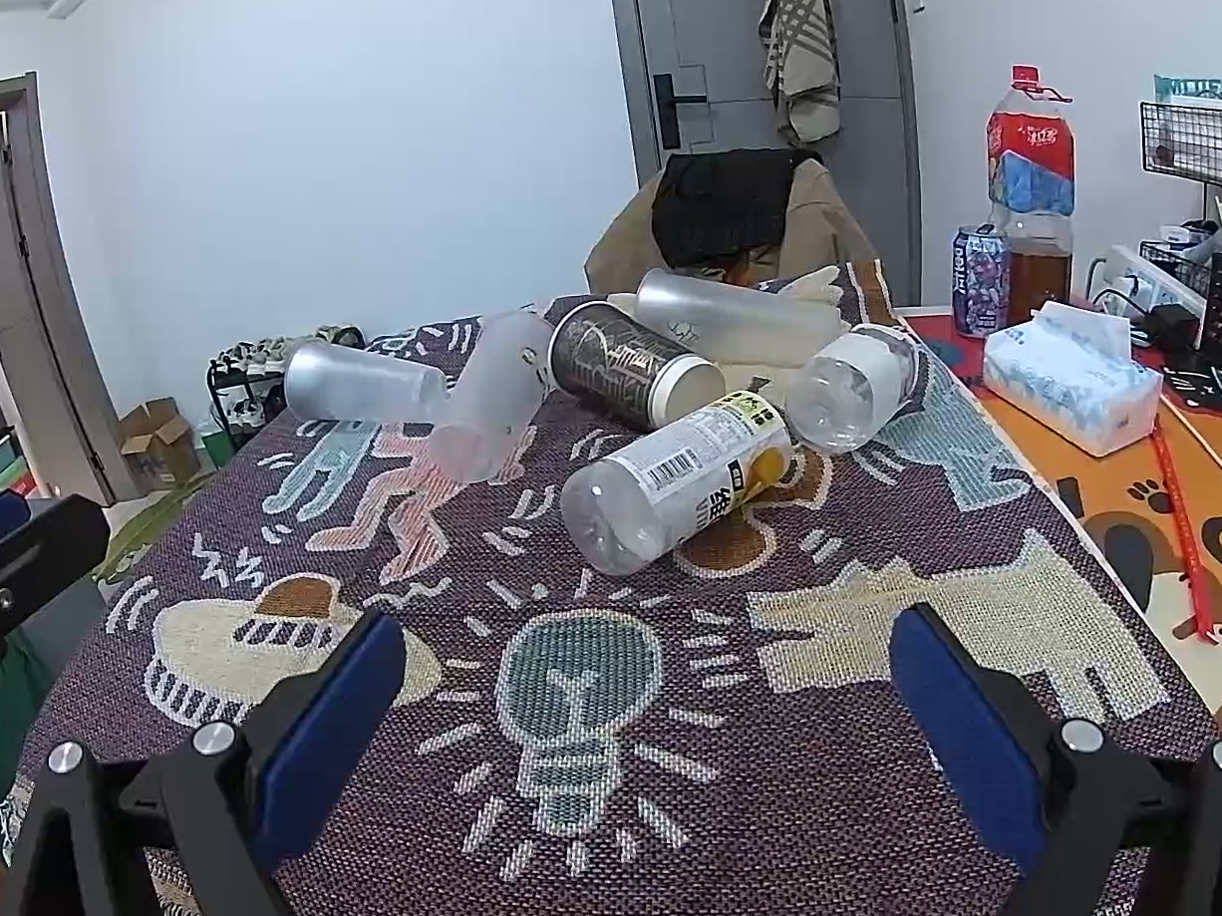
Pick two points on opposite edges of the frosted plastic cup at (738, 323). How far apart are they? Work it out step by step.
True span ~ 7.4 cm
Edges: (730, 363), (746, 288)
Apparent span = sqrt((746 - 730)**2 + (363 - 288)**2) = 77 px
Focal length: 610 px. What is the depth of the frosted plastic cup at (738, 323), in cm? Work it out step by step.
Depth = focal length * true span / apparent span = 610 * 7.4 / 77 = 58.6 cm
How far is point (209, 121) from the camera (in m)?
1.611
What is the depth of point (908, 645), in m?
0.105
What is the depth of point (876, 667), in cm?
25.1
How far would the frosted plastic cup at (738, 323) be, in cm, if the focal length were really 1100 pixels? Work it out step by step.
Depth = focal length * true span / apparent span = 1100 * 7.4 / 77 = 105.7 cm
